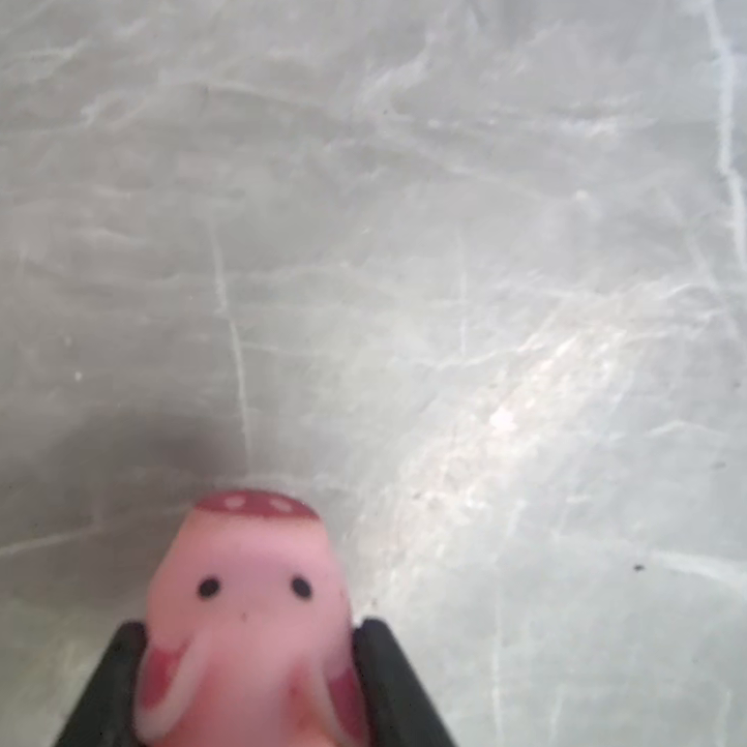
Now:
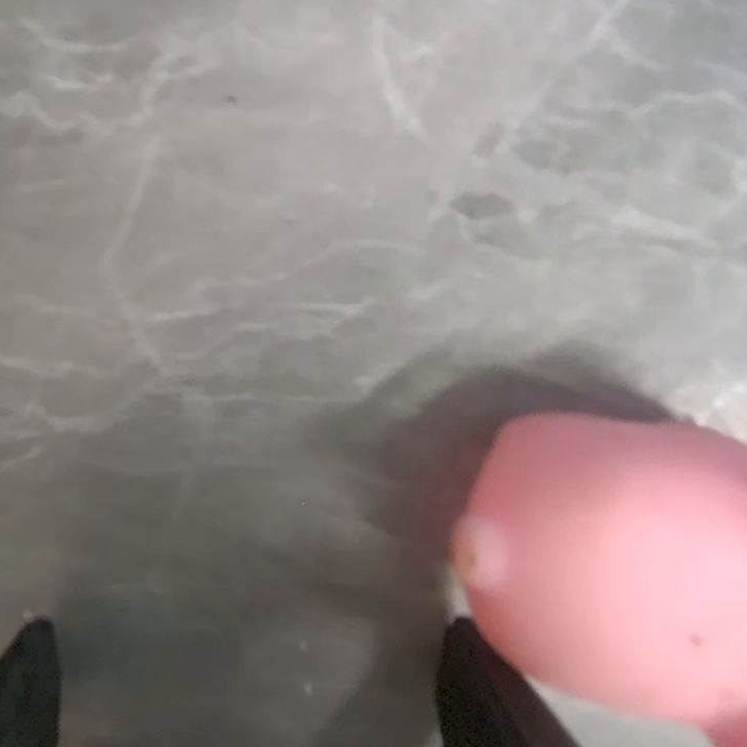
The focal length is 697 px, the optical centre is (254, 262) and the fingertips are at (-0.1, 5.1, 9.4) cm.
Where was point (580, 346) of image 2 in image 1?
[258, 61]
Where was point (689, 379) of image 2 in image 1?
[347, 75]
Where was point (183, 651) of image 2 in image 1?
out of view
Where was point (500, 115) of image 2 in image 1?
out of view
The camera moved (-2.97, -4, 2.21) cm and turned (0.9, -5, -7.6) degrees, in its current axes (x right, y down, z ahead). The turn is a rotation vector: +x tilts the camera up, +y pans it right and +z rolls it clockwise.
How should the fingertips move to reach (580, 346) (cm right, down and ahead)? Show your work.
Same point in image 1: (258, 61)
Lens distortion: small, but non-square pixels can throw off triangulation
Depth by eye: about 9.6 cm
Right of the camera = (x - centre x) * depth / focal length = (580 - 254) * 9.6 / 697 = 4.5 cm
Down from the camera = (y - centre y) * depth / focal length = (346 - 262) * 9.6 / 697 = 1.2 cm
From the fingertips = (right, down, depth) - fingertips = (4.5, 1.2, 9.6) - (-0.1, 5.1, 9.4) = (4.6, -3.9, 0.2) cm
Would the fingertips close on that exact spot? no
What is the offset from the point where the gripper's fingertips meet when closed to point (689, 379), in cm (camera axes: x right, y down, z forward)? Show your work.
Same point in image 1: (347, 75)
Lens distortion: small, but non-square pixels can throw off triangulation
Depth by eye: about 9.6 cm
Right of the camera = (x - centre x) * depth / focal length = (689 - 254) * 9.6 / 697 = 6.0 cm
Down from the camera = (y - centre y) * depth / focal length = (379 - 262) * 9.6 / 697 = 1.6 cm
From the fingertips = (right, down, depth) - fingertips = (6.0, 1.6, 9.6) - (-0.1, 5.1, 9.4) = (6.1, -3.5, 0.2) cm
Would the fingertips close on that exact spot? no
